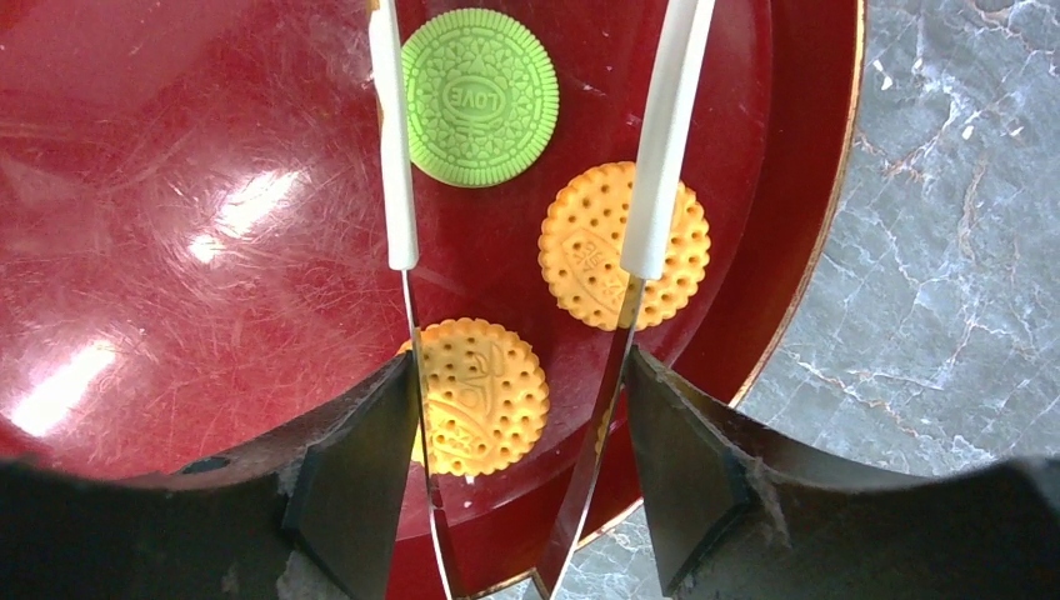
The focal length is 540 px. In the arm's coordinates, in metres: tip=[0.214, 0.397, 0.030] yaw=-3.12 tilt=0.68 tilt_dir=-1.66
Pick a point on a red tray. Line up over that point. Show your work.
Red tray: at (189, 250)
Going straight down, the gripper lands at: (521, 362)
Gap right in the image ≈ -0.093 m
Gap up in the image ≈ 0.031 m
Image right, in the arm's axes = (cos(yaw), sin(yaw)) = (cos(-3.12), sin(-3.12)) = (-1.000, -0.022)
Image up, in the arm's axes = (-sin(yaw), cos(yaw)) = (0.022, -1.000)
Move = gap right × image right + gap up × image up = -0.093 × (-1.000, -0.022) + 0.031 × (0.022, -1.000) = (0.094, -0.029) m
Goal = tip + move = (0.214, 0.397) + (0.094, -0.029) = (0.308, 0.368) m
Distance to move = √(0.094² + (-0.029)²) = 0.098 m
Lined up to begin with (within 0.02 m)? 0.098 ≥ 0.02, so no
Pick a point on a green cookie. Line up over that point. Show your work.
Green cookie: at (481, 95)
Going straight down, the gripper lands at: (521, 362)
Gap right in the image ≈ -0.009 m
Gap up in the image ≈ 0.071 m
Image right, in the arm's axes = (cos(yaw), sin(yaw)) = (cos(-3.12), sin(-3.12)) = (-1.000, -0.022)
Image up, in the arm's axes = (-sin(yaw), cos(yaw)) = (0.022, -1.000)
Move = gap right × image right + gap up × image up = -0.009 × (-1.000, -0.022) + 0.071 × (0.022, -1.000) = (0.011, -0.071) m
Goal = tip + move = (0.214, 0.397) + (0.011, -0.071) = (0.225, 0.326) m
Distance to move = √(0.011² + (-0.071)²) = 0.072 m
Lined up to begin with (within 0.02 m)? 0.072 ≥ 0.02, so no
